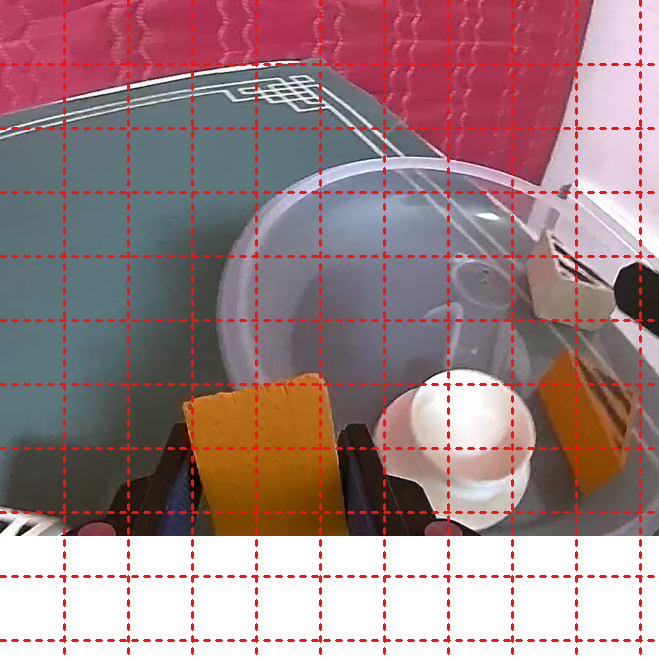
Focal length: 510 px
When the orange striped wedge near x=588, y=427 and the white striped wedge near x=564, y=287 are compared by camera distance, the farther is the white striped wedge.
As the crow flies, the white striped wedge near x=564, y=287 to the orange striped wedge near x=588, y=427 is 77 mm.
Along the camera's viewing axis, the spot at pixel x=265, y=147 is 341 mm out.
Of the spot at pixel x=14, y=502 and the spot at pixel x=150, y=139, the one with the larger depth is the spot at pixel x=150, y=139.
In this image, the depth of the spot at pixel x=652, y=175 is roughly 688 mm.
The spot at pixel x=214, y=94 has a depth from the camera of 395 mm.
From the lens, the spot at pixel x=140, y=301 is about 226 mm away.
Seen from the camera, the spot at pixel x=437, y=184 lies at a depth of 286 mm.
